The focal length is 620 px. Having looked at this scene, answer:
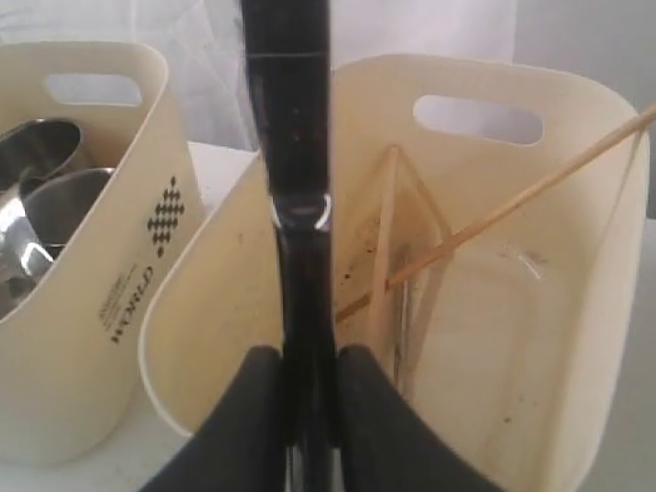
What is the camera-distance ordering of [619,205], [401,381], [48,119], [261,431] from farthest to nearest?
[48,119] → [401,381] → [619,205] → [261,431]

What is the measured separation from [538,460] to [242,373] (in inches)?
11.06

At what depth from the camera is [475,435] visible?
35.2cm

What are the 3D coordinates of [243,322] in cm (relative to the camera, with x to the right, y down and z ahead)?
(-4.5, 4.1, 32.8)

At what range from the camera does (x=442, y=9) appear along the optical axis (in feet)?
1.452

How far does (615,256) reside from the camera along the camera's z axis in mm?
291

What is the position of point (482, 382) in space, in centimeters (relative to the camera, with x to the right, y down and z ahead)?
(9.1, 8.0, 37.2)

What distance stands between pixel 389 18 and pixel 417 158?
0.414 feet

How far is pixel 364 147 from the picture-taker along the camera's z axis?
0.402 m

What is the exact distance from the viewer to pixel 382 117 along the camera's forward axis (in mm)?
389

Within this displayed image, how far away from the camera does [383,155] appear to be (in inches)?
16.22

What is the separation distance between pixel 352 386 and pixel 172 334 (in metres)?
0.175

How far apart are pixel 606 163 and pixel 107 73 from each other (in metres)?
0.318

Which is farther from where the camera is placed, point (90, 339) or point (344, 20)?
point (344, 20)

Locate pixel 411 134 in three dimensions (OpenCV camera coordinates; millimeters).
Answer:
(53, -71, 396)

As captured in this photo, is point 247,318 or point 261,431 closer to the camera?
point 261,431

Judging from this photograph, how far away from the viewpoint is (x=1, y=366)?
0.271 metres

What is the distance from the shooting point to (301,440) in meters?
0.111

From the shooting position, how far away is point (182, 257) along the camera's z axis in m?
0.266

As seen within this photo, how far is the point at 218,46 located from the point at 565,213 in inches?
13.16

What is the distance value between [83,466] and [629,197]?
1.078ft

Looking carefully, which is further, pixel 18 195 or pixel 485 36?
pixel 485 36

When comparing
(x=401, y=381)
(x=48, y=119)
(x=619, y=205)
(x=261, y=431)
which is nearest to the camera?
(x=261, y=431)
